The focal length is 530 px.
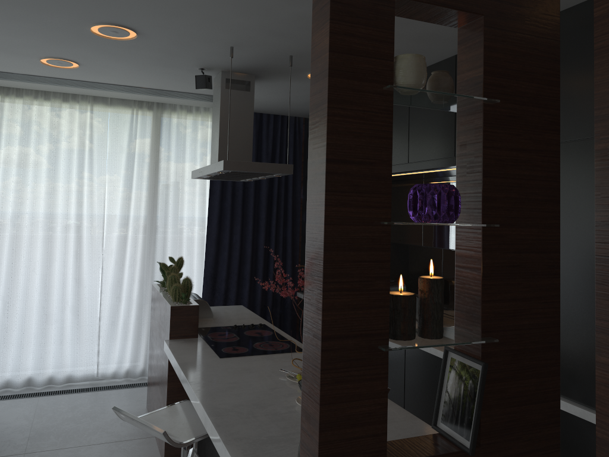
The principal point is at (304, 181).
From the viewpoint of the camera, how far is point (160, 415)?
2359 mm

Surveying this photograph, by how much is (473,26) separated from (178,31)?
195 cm

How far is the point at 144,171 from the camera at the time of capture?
16.2 ft

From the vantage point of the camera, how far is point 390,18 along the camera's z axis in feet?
4.23

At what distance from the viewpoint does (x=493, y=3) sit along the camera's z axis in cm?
141

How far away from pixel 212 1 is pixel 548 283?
191 cm

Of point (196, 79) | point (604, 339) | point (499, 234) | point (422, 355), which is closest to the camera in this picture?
point (499, 234)

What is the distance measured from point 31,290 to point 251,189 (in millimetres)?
2130

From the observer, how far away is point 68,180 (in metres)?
4.65

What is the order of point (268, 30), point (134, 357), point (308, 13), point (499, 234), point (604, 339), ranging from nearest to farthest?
point (499, 234) < point (604, 339) < point (308, 13) < point (268, 30) < point (134, 357)

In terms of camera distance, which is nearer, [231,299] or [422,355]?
[422,355]

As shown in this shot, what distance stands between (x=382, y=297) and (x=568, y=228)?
1528 millimetres

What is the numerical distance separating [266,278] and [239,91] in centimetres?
224

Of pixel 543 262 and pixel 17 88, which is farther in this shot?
pixel 17 88

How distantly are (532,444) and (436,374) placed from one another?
74.4 inches

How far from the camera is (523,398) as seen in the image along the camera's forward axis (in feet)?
4.57

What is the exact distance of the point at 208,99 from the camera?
15.3 feet

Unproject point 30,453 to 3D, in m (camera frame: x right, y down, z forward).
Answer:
(-1.73, 1.71, 3.32)

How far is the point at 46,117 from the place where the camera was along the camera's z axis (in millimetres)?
4652

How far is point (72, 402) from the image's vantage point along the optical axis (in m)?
4.19

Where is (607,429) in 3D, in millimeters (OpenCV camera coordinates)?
(1161, 949, 2013)

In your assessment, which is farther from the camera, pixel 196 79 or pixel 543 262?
pixel 196 79

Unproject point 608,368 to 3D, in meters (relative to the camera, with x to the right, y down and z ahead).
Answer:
(1.17, 0.72, 2.02)
